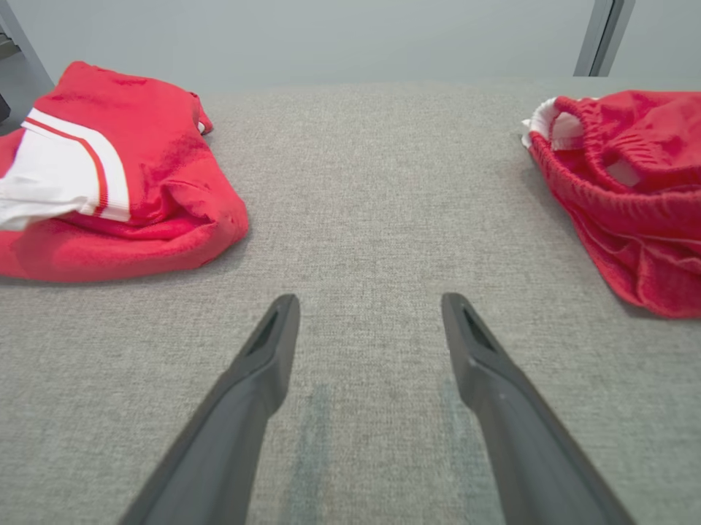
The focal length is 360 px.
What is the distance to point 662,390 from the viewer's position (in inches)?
4.47

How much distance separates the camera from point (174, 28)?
61.6 cm

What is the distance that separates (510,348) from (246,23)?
26.54 inches

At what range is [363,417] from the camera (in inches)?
4.83

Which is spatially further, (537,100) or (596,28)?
(596,28)

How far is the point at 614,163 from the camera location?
0.527 feet

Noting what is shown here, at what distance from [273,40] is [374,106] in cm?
41.9

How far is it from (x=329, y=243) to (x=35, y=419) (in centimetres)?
13.9

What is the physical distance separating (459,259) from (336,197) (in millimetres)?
81

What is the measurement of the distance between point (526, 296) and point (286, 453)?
112 mm

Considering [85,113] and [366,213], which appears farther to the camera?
[85,113]

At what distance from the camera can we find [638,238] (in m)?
0.14

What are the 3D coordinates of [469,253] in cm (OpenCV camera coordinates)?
(5.7, -0.4, 16.5)

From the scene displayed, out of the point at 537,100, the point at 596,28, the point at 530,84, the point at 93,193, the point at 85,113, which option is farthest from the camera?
the point at 596,28

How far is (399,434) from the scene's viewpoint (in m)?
0.12

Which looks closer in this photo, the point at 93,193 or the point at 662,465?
the point at 662,465

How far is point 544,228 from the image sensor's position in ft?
0.56

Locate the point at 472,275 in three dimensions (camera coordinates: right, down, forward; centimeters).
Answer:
(5.5, 0.6, 15.6)

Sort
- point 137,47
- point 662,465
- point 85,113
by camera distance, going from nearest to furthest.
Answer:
1. point 662,465
2. point 85,113
3. point 137,47

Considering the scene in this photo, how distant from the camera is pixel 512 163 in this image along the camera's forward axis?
8.38 inches

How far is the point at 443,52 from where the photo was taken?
60.3 centimetres

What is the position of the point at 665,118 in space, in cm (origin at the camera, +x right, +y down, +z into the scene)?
(15.9, -7.4, 16.5)

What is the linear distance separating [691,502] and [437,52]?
0.67 metres
